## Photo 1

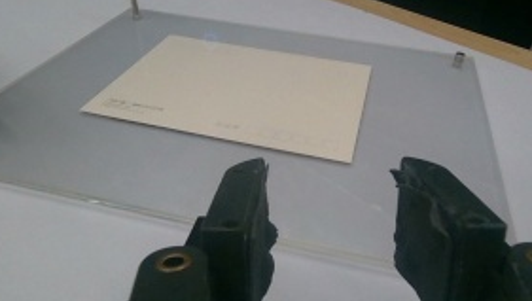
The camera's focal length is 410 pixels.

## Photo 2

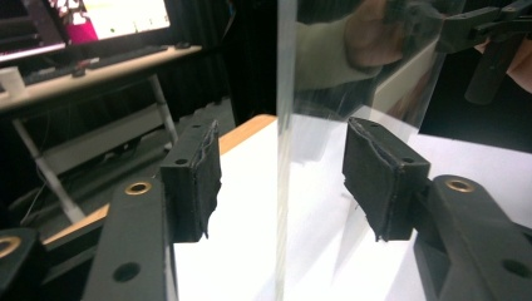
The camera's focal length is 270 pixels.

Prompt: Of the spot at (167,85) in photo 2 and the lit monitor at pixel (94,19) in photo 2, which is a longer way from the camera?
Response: spot at (167,85) in photo 2

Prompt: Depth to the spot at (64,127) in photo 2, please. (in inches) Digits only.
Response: 61.6

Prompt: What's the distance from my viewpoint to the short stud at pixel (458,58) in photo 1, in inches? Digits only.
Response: 14.4

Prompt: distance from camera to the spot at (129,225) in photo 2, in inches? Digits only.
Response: 2.4

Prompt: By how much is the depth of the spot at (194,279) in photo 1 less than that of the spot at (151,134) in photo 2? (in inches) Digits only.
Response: 93.8

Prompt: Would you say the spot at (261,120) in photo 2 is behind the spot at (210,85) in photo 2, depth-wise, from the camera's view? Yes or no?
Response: no

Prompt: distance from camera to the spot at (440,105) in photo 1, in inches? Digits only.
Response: 12.1

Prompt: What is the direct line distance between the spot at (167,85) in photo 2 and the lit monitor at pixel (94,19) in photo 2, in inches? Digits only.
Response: 39.0

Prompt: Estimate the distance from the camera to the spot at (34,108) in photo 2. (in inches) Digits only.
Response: 37.2

